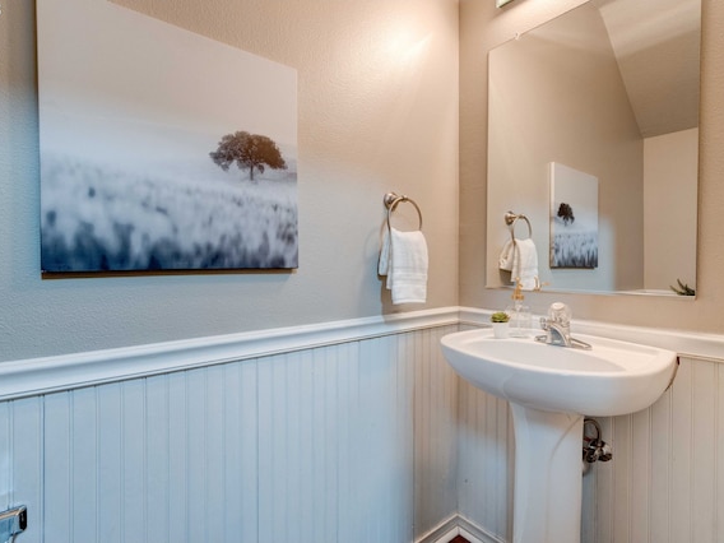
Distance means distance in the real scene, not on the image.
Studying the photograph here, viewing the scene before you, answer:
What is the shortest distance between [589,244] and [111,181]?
1445mm

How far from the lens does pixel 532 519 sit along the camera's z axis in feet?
3.77

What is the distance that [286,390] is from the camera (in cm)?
111

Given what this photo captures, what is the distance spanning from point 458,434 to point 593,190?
112 centimetres

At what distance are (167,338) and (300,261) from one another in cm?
42

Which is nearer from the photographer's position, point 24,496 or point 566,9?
point 24,496

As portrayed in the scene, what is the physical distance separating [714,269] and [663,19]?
74cm

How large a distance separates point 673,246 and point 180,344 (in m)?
1.39

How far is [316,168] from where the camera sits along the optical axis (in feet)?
3.79

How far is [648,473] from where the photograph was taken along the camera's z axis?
113 cm

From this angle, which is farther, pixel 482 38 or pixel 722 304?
pixel 482 38

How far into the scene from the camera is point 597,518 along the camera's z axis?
124cm

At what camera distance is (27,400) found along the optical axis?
732 mm

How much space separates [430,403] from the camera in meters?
1.52

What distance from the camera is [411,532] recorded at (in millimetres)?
1447

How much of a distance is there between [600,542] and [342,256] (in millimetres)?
1276

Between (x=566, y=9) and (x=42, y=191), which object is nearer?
(x=42, y=191)

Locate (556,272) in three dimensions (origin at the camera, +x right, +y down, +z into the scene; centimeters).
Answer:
(71, 0, 136)

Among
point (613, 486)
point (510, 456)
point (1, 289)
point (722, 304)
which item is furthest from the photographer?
point (510, 456)

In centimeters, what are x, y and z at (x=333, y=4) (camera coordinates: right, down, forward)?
(-10, -88, 119)

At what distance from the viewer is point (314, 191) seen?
3.78 feet

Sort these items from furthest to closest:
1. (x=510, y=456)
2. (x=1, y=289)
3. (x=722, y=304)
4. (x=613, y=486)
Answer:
(x=510, y=456) > (x=613, y=486) > (x=722, y=304) > (x=1, y=289)

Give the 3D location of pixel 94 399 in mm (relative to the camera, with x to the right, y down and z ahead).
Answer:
(-605, 290, 803)
